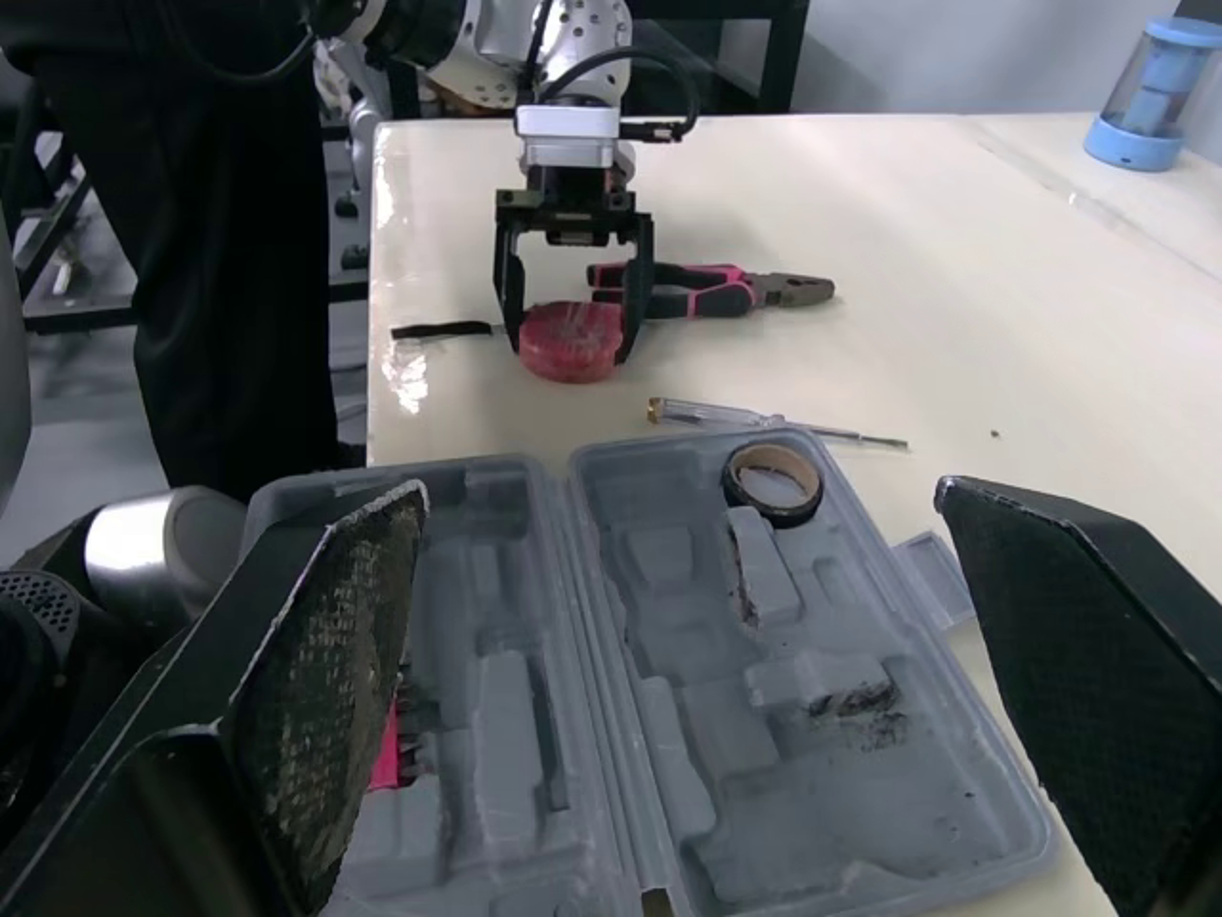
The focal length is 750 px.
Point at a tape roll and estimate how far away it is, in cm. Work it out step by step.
Position in the image: (760, 457)
Endpoints: (730, 460), (818, 506)
Size in pixels = sqrt((818 - 730)^2 + (506 - 460)^2) = 99 px
Actual size ≈ 4.3 cm
Depth = focal length * actual size / size in pixels = 750 * 4.3 / 99 = 32.6 cm
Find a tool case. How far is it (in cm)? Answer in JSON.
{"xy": [634, 744], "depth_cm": 23.0}
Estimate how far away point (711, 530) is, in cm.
31.0
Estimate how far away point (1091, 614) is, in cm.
6.9
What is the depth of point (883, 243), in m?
0.531
